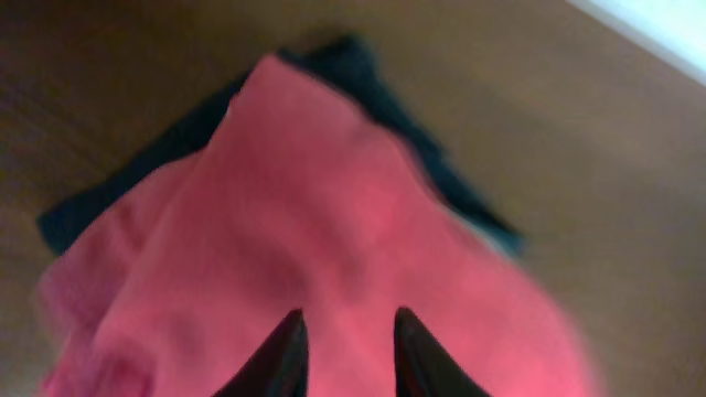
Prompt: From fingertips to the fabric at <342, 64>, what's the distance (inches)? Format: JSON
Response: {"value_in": 9.6}

